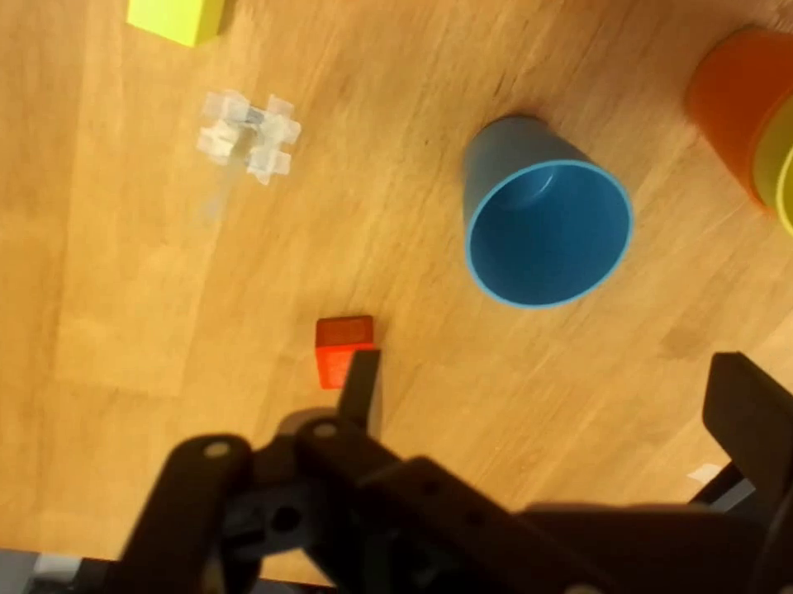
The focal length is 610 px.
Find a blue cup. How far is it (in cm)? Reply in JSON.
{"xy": [544, 203], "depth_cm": 34.3}
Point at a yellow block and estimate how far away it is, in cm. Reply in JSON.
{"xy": [184, 25], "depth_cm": 25.7}
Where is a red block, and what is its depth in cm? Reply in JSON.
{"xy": [343, 335], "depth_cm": 37.9}
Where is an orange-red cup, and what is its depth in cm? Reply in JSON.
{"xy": [761, 63], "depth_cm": 26.9}
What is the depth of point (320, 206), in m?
0.345
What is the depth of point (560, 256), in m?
0.312
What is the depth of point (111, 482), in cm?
47.0
